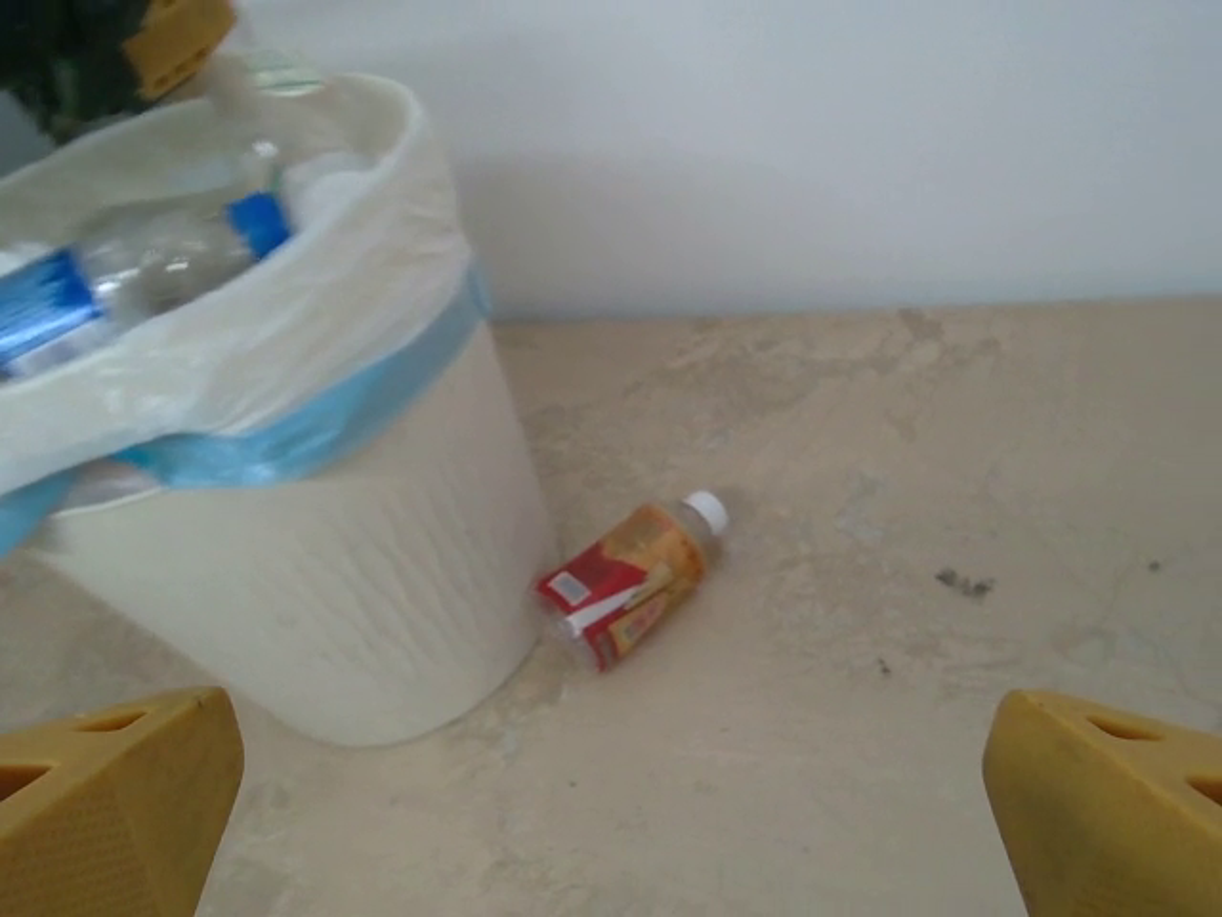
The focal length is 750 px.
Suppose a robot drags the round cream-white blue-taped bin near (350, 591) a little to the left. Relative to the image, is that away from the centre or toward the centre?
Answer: Away from the centre.
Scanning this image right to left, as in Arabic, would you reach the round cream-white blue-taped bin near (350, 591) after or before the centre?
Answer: After.
